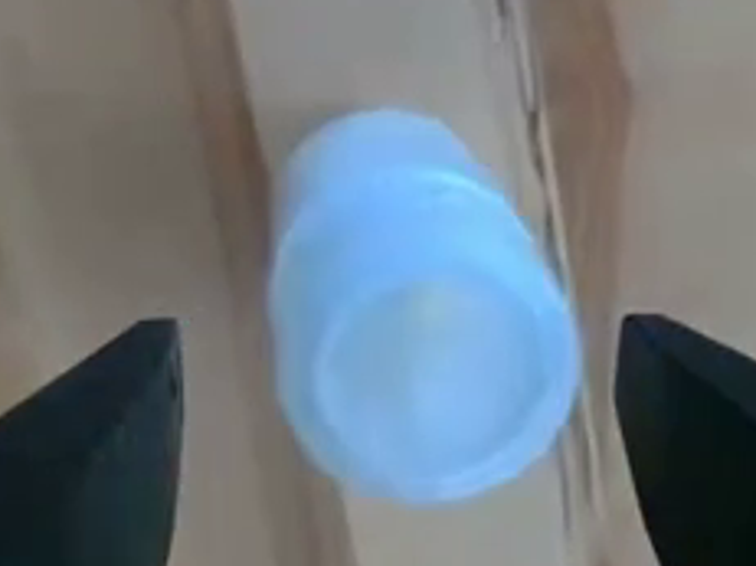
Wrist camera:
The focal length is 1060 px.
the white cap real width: 3.1 centimeters
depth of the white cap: 10.4 centimeters
